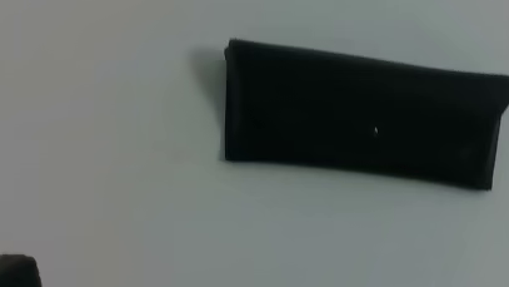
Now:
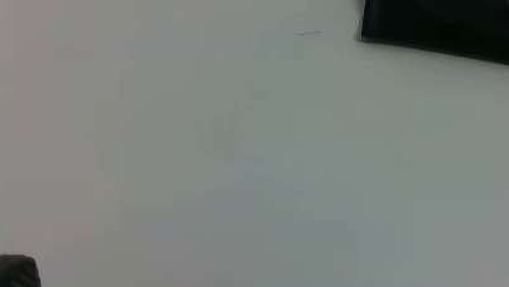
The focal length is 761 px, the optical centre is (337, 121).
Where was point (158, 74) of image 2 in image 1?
[11, 226]
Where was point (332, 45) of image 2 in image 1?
[195, 168]
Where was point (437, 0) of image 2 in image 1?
[299, 121]
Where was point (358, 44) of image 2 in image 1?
[222, 163]
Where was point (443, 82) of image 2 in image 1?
[310, 199]
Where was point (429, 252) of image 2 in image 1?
out of view
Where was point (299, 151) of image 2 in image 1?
out of view
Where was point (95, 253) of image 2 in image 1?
out of view
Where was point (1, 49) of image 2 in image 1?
out of view
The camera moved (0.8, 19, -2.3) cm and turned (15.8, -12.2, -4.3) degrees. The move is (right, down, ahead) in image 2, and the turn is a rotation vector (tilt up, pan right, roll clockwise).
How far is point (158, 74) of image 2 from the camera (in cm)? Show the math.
Match in image 1: (11, 226)
Lens distortion: small
Without the rotation = (11, 226) rotated by (-15.8, 12.2, 4.3) degrees = (159, 419)
Disparity in y = 419 - 74 = 345 px
Pixels from centre = 419 - 121 = 298 px
Depth = (focal length * move down - pixels from centre * move ahead) / disparity = (761 * 19 - 298 * (-2.3)) / 345 = (14459 - (-685.4)) / 345 = 15144.4 / 345 = 43.9 cm
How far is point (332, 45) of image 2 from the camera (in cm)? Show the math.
Match in image 1: (195, 168)
Lens distortion: small
Without the rotation = (195, 168) rotated by (-15.8, 12.2, 4.3) degrees = (345, 380)
Disparity in y = 380 - 45 = 335 px
Pixels from centre = 380 - 121 = 259 px
Depth = (focal length * move down - pixels from centre * move ahead) / disparity = (761 * 19 - 259 * (-2.3)) / 335 = (14459 - (-595.7)) / 335 = 15054.7 / 335 = 44.9 cm
